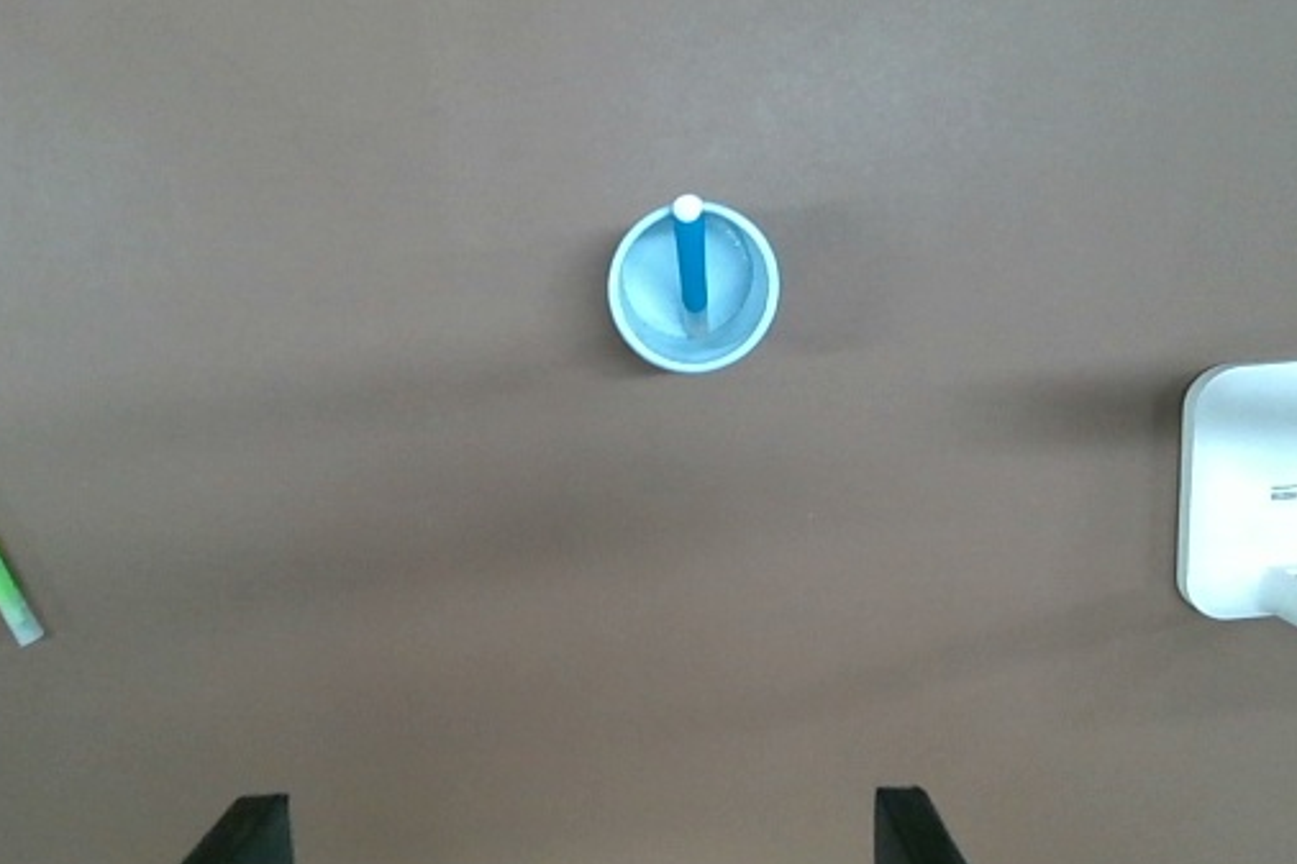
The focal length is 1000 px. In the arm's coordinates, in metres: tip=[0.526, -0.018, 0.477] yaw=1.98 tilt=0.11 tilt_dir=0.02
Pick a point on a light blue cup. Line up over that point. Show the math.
Light blue cup: at (675, 355)
Going straight down, the gripper lands at: (657, 377)
Error right in the picture ≈ 0.012 m
Error up in the picture ≈ 0.024 m
Picture right, in the arm's axes = (cos(yaw), sin(yaw)) = (cos(1.98), sin(1.98)) = (-0.398, 0.917)
Picture up, in the arm's axes = (-sin(yaw), cos(yaw)) = (-0.917, -0.398)
Move = error right × picture right + error up × picture up = 0.012 × (-0.398, 0.917) + 0.024 × (-0.917, -0.398) = (-0.027, 0.001) m
Target = tip + move = (0.526, -0.018) + (-0.027, 0.001) = (0.499, -0.017) m
Distance to move = √((-0.027)² + 0.001²) = 0.027 m
Lined up before the move (within 0.02 m)? 0.027 ≥ 0.02, so no
